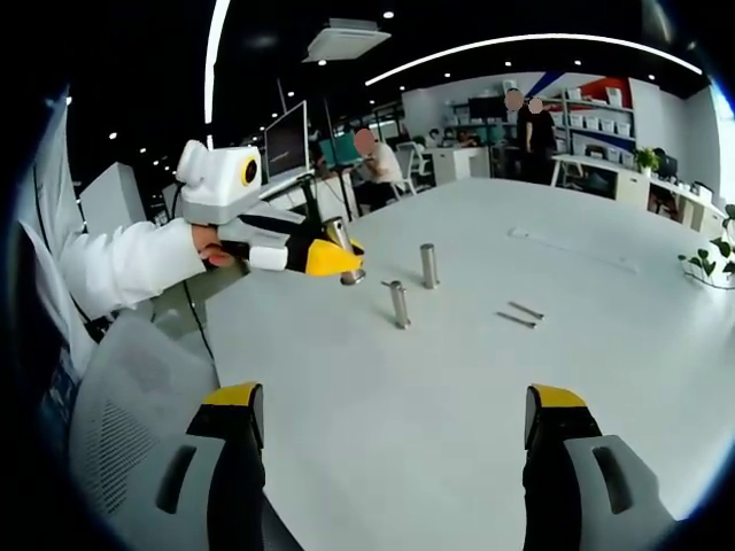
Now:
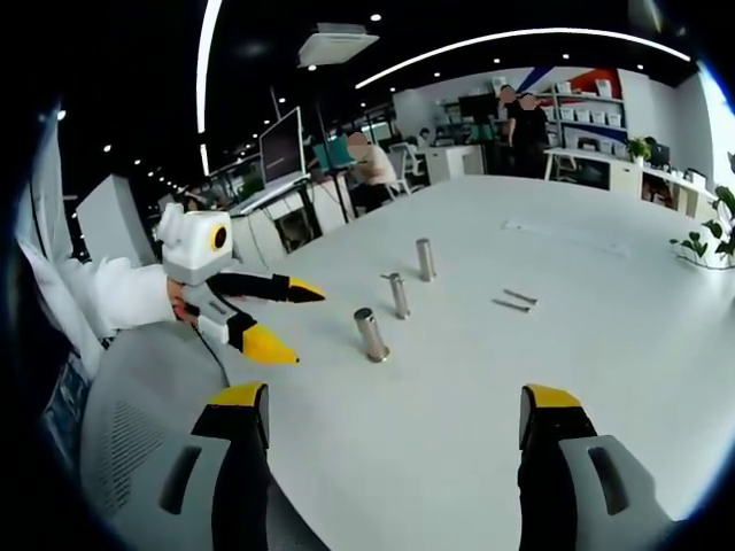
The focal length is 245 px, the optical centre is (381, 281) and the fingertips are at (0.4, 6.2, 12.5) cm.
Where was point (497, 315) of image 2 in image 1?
[501, 328]
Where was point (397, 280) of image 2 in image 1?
[399, 289]
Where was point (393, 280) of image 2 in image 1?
[394, 288]
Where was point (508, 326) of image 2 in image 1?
[512, 340]
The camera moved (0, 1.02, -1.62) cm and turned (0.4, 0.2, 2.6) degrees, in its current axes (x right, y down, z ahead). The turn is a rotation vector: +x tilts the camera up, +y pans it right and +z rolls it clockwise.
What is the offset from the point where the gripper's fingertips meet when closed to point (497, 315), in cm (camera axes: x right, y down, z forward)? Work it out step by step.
Match in image 1: (501, 328)
Lens distortion: too large to triangulate
Depth ≈ 27.7 cm
Right of the camera ≈ 14.3 cm
Down from the camera ≈ 4.2 cm
Offset = (right, down, depth) − fingertips = (14.3, 4.2, 27.7) − (0.4, 6.2, 12.5) = (13.9, -2.0, 15.2) cm
Between the fingers? no
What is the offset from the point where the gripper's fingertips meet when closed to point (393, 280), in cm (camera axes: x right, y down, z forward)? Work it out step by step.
Match in image 1: (394, 288)
Lens distortion: small
Corrected for the turn = (394, 288) rotated by (-0.4, -0.2, -2.6) degrees = (393, 289)
Shift in y = 289 − 280 = 9 px, too small to triangulate
Depth ≈ 28.6 cm
Right of the camera = (x − centre x) × depth / focal length = (393 − 381) × 28.6 / 245 = 1.4 cm
Down from the camera = (y − centre y) × depth / focal length = (280 − 281) × 28.6 / 245 = -0.1 cm
Offset = (right, down, depth) − fingertips = (1.4, -0.1, 28.6) − (0.4, 6.2, 12.5) = (1.0, -6.3, 16.1) cm
Between the fingers? no
